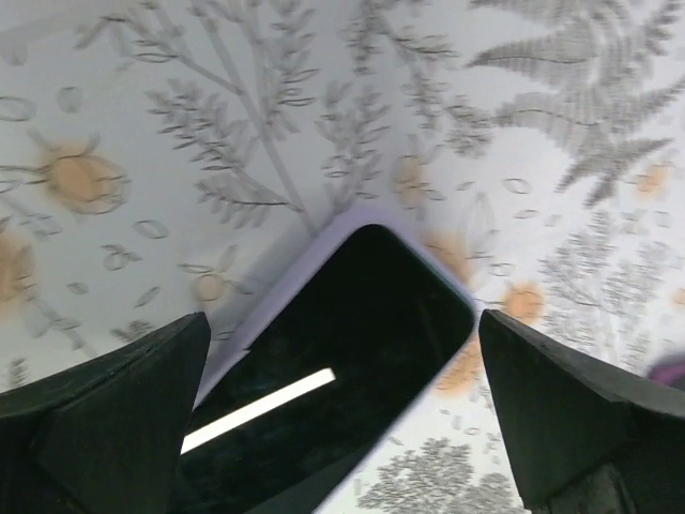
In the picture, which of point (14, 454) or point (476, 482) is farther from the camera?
point (476, 482)

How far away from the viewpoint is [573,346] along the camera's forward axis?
0.715ft

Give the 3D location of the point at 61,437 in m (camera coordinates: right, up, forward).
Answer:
(-0.045, -0.029, 0.074)

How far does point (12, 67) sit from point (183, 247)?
0.061 meters

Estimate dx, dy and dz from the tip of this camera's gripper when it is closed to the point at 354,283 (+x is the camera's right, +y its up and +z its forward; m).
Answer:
(0.004, 0.012, 0.006)

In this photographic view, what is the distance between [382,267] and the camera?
0.514 feet

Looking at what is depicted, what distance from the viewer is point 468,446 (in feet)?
0.706

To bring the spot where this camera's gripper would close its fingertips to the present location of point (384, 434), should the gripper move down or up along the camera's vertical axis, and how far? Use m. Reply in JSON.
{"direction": "down", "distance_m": 0.049}

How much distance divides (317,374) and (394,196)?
0.067 meters

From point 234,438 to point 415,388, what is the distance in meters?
0.068

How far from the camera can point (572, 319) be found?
0.212 meters

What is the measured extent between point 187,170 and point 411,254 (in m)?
0.078

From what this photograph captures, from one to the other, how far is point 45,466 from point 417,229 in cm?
12.8

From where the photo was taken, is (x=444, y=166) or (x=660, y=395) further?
(x=444, y=166)

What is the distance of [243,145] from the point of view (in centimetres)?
13.6

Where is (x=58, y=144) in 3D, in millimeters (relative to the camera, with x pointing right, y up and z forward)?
(-75, 30, 121)

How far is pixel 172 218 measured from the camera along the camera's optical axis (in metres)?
0.137

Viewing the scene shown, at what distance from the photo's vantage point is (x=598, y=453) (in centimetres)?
7.7

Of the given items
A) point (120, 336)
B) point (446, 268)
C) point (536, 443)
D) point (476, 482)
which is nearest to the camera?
point (536, 443)

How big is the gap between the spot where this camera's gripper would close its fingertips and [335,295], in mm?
10

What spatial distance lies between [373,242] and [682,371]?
0.209 m

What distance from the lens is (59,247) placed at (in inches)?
5.09

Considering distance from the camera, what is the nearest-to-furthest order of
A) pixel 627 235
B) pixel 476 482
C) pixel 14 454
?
pixel 14 454
pixel 627 235
pixel 476 482

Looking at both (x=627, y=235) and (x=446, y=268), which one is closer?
(x=446, y=268)

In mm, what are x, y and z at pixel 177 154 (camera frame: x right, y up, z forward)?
(-47, 29, 132)

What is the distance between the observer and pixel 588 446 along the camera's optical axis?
3.17 inches

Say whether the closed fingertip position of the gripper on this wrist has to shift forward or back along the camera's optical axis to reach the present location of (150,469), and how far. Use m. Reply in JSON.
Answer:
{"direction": "back", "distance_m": 0.044}
